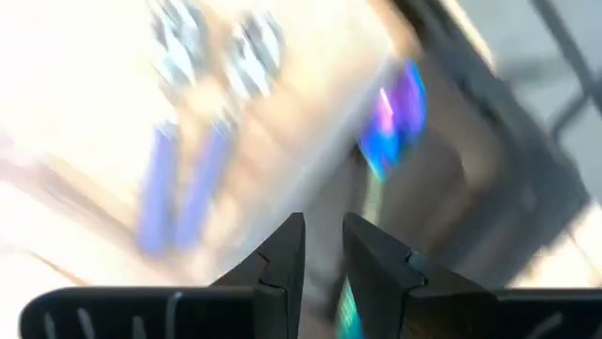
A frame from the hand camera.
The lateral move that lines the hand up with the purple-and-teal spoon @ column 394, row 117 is 6.5 centimeters to the right.
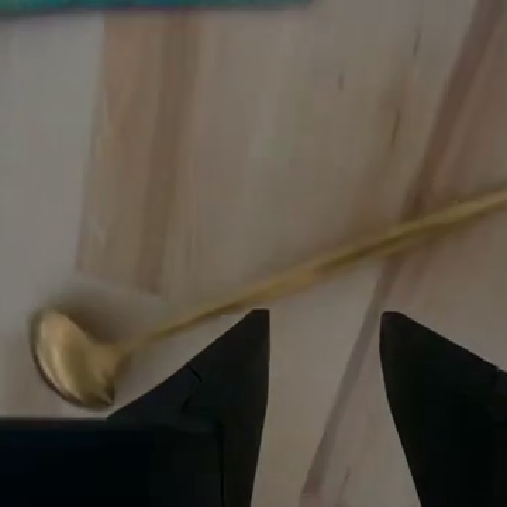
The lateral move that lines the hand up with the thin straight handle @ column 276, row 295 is 1.5 centimeters to the left.
